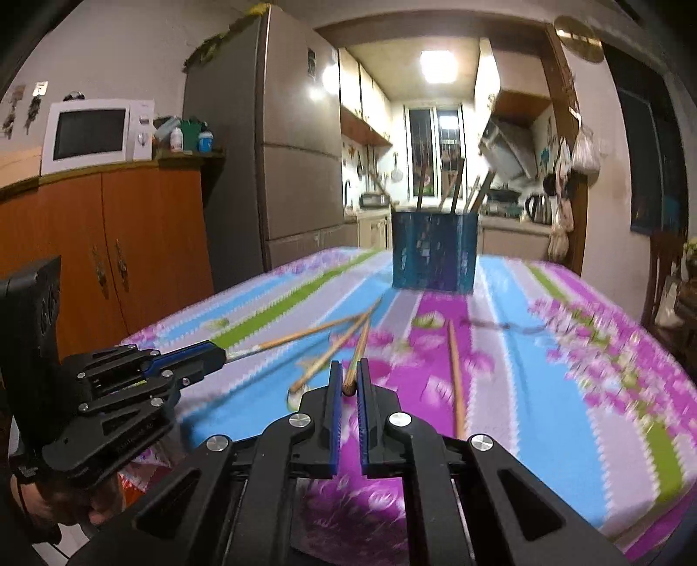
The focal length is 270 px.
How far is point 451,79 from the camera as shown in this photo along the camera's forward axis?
2.005 m

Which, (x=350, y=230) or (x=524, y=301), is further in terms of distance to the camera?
(x=350, y=230)

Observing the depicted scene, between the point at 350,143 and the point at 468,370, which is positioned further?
the point at 350,143

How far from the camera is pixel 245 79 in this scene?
0.713m

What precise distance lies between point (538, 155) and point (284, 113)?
6.261ft

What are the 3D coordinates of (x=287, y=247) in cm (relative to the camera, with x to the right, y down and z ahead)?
(-22.1, -18.2, 96.4)

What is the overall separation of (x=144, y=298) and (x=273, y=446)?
89.6 cm

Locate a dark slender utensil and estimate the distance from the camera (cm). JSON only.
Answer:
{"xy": [505, 325], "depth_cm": 29.9}

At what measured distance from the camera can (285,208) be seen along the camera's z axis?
924 millimetres

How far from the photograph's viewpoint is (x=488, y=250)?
1.445 metres

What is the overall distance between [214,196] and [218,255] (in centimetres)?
25.1

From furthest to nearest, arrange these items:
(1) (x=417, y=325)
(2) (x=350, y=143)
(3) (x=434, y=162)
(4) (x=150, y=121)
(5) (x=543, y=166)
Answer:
(3) (x=434, y=162) > (2) (x=350, y=143) > (5) (x=543, y=166) > (4) (x=150, y=121) > (1) (x=417, y=325)

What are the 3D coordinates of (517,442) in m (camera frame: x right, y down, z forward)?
(0.116, 0.100, 0.136)

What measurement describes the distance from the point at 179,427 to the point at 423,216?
41.6 centimetres

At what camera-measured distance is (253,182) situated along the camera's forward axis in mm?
841

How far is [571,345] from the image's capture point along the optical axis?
9.08 inches

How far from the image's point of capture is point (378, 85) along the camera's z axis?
7.657 feet

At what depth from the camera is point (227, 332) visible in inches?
12.86
